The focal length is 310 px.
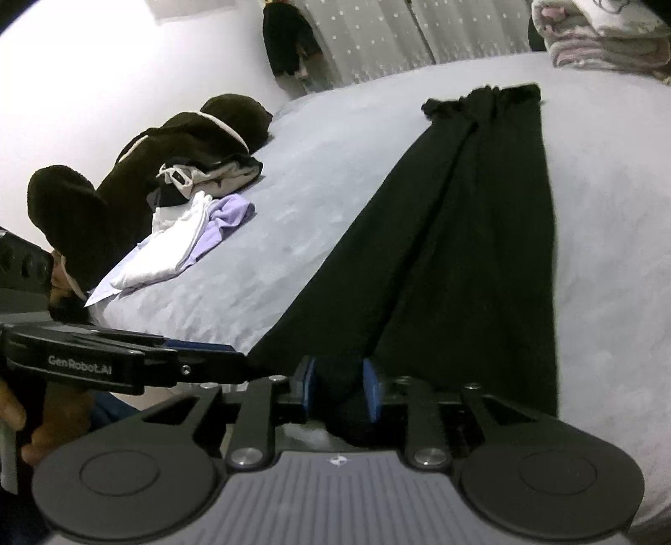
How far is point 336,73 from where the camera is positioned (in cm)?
226.7

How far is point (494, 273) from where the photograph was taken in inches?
6.18

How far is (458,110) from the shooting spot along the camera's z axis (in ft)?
1.35

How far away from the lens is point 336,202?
351 millimetres

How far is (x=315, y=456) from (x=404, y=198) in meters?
0.25

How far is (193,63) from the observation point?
1.59 meters

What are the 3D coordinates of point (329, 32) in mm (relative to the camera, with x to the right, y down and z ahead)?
(-80, -2179, 1966)

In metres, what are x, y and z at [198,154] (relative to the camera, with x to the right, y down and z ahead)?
(-0.359, -0.346, 0.686)

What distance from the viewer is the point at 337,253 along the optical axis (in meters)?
0.23

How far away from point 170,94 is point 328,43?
1408mm

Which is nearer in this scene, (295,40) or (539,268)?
(539,268)

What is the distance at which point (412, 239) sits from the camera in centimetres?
20.3

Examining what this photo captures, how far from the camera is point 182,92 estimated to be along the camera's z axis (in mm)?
1594

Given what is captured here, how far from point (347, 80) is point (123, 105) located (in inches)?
72.18

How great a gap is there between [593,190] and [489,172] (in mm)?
105

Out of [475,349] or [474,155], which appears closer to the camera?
[475,349]

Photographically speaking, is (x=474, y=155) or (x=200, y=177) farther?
(x=200, y=177)

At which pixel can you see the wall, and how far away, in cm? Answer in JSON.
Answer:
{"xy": [126, 71], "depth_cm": 121.4}
